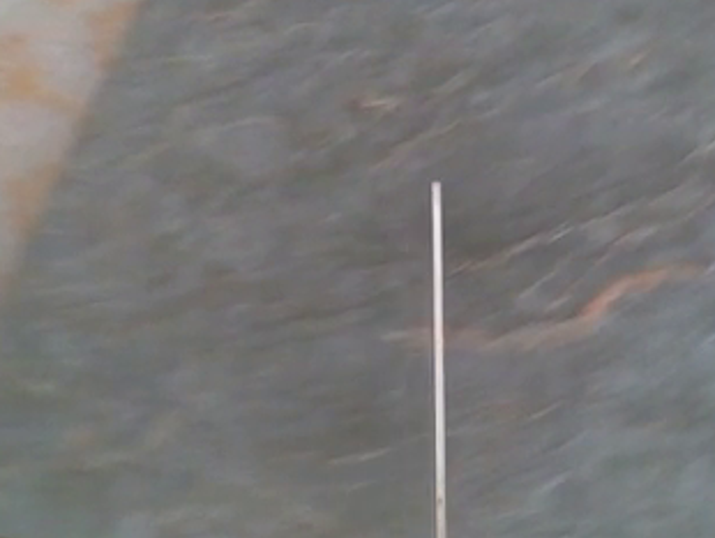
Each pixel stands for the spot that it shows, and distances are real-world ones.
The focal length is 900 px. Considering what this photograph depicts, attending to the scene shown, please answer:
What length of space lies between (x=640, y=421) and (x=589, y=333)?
0.038m

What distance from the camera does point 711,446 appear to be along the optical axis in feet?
0.852

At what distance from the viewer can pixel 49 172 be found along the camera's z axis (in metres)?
0.653

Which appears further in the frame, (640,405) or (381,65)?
(381,65)

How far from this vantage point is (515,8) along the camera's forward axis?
39.1cm

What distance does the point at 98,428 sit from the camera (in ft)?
1.614

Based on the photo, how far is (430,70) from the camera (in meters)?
0.415

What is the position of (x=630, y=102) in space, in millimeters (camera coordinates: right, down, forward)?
(101, -62, 329)

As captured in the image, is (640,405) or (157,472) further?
(157,472)

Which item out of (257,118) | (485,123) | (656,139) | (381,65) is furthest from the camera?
(257,118)

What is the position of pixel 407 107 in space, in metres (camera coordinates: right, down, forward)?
(0.023, -0.073, 0.416)

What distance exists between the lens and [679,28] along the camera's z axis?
12.87 inches

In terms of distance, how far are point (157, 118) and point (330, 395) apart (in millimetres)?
265

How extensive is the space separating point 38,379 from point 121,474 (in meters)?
0.123

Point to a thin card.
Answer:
[439, 407]

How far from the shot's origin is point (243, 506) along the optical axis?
392 millimetres

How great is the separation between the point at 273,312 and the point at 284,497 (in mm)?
91

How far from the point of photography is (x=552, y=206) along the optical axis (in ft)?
1.103
